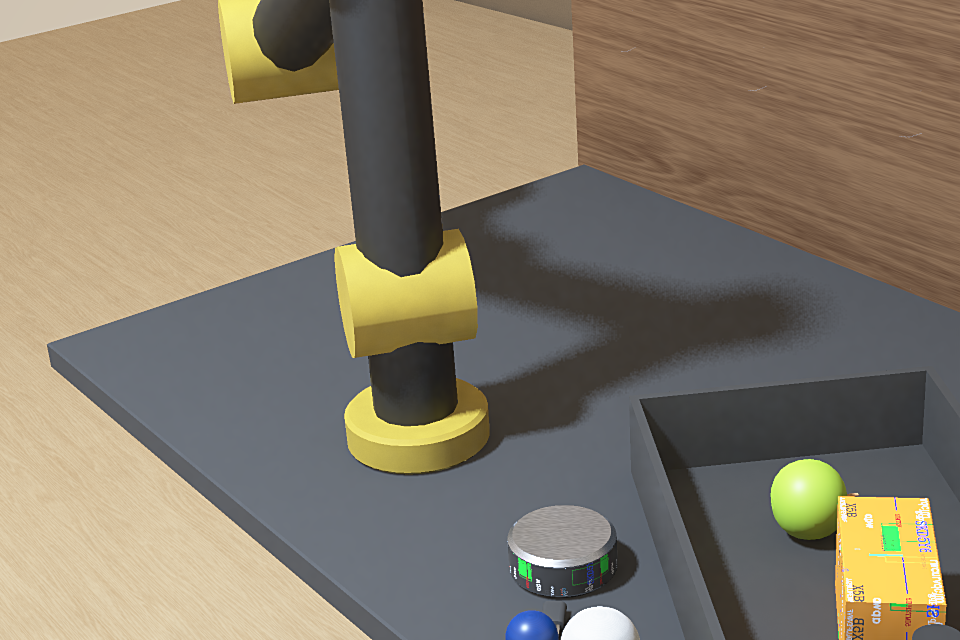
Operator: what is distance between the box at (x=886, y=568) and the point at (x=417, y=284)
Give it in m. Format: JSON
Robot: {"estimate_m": 0.46}
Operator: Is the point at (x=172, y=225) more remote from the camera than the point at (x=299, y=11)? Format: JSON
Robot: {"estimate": true}
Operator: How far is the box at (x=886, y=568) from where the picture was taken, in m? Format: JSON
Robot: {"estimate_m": 1.15}
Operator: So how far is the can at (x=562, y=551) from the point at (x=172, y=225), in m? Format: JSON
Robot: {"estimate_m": 2.73}
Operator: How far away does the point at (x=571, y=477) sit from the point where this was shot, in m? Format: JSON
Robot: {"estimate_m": 1.45}
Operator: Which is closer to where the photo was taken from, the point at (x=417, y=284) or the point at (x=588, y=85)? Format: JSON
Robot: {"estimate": "point at (x=417, y=284)"}
